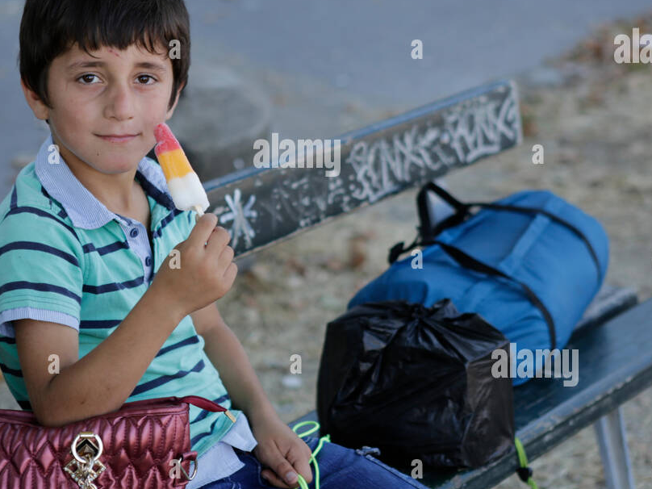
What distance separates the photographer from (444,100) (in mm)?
3130

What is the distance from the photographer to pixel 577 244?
293 centimetres

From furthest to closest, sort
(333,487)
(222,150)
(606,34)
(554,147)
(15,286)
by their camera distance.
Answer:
1. (606,34)
2. (554,147)
3. (222,150)
4. (333,487)
5. (15,286)

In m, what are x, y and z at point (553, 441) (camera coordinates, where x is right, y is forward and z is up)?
(0.48, 2.65, -0.42)

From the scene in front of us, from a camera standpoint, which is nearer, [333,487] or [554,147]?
[333,487]

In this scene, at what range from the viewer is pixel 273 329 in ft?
13.3

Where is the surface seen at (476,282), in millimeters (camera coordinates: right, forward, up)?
(335, 2765, -85)

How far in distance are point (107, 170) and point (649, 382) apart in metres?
1.52

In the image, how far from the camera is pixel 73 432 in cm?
182

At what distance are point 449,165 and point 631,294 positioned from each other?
598 millimetres

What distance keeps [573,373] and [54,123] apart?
1.43 m

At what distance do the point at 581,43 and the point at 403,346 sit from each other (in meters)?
4.36

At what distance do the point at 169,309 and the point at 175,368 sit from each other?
292 mm

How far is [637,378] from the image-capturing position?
285cm

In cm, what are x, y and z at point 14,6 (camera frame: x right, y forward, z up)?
(-164, 645, 126)

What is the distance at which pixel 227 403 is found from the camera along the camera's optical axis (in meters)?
2.21

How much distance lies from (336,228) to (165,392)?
8.78 feet

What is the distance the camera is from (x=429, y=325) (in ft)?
8.01

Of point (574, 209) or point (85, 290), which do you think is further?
point (574, 209)

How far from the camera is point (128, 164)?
6.49 feet

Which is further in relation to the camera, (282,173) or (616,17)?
(616,17)

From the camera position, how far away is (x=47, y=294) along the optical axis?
72.9 inches

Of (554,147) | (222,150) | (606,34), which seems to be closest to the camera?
(222,150)
